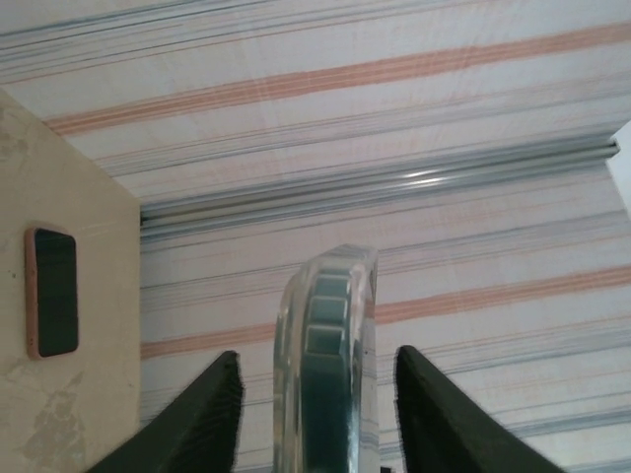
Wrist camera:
Measured from the camera, the surface at [367, 54] is 468 millimeters away.
Measured from the camera, the surface at [50, 265] is 450 millimeters away.
In the comparison between the surface at [69, 19] and the surface at [534, 432], the closer to the camera is the surface at [69, 19].
